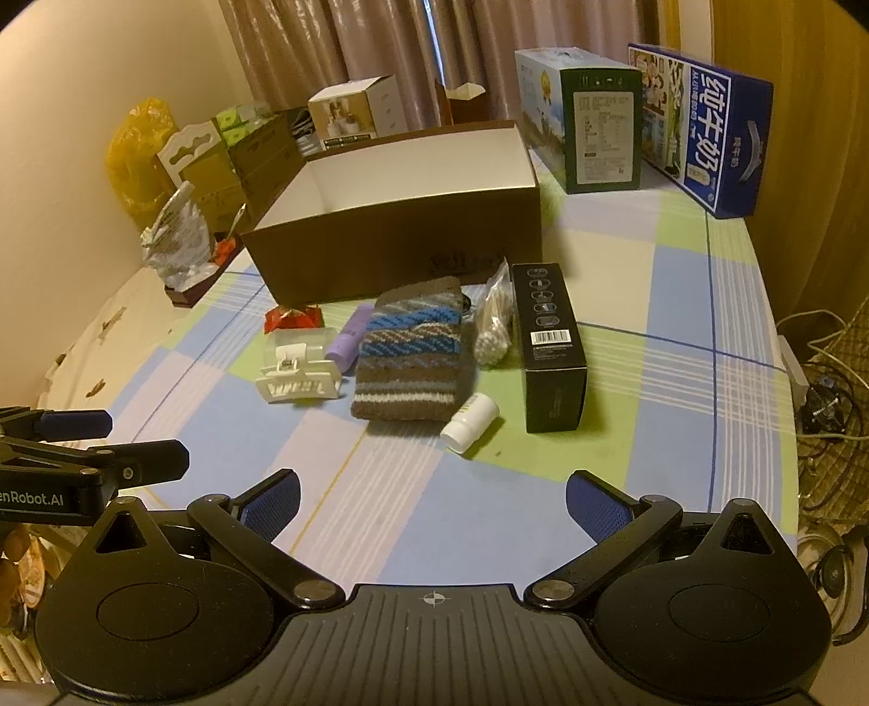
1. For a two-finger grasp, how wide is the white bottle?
2.7 cm
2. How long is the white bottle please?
5.0 cm
